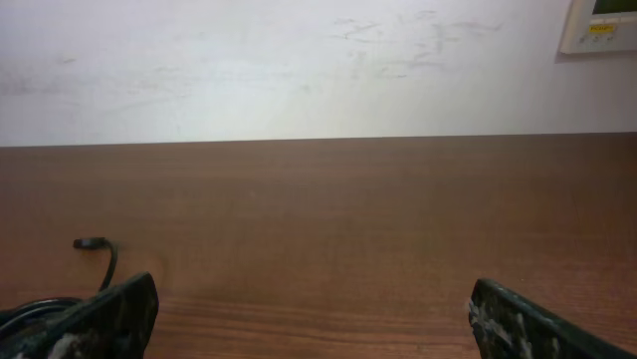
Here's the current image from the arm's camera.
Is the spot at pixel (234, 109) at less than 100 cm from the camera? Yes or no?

yes

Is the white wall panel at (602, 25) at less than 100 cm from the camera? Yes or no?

yes

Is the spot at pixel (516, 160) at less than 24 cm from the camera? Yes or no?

no

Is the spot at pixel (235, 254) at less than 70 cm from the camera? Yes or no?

yes

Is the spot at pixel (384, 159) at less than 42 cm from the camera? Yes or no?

no

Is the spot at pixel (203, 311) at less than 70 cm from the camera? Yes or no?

yes

